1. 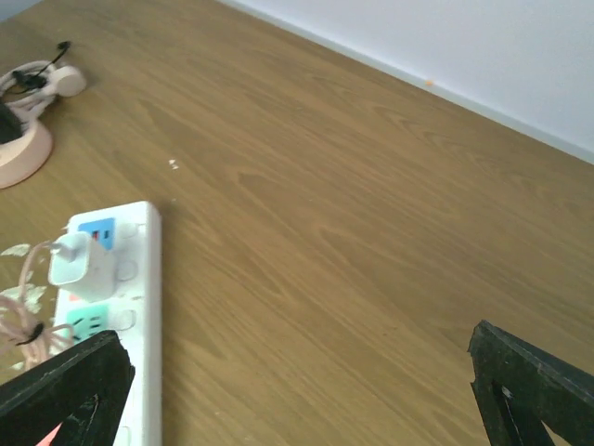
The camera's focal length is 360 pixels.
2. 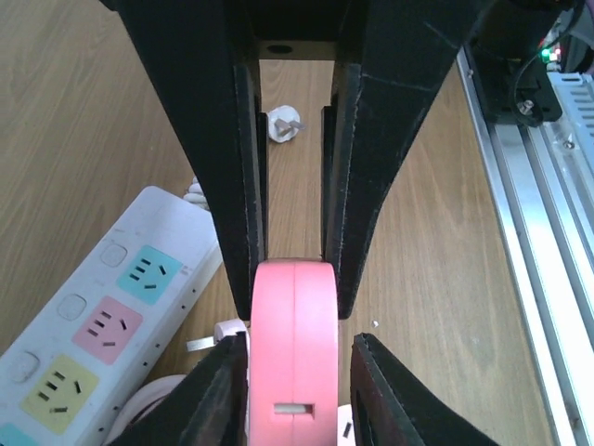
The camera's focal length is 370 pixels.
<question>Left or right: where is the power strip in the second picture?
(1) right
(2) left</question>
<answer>2</answer>
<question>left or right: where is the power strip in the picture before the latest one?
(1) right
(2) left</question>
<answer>2</answer>
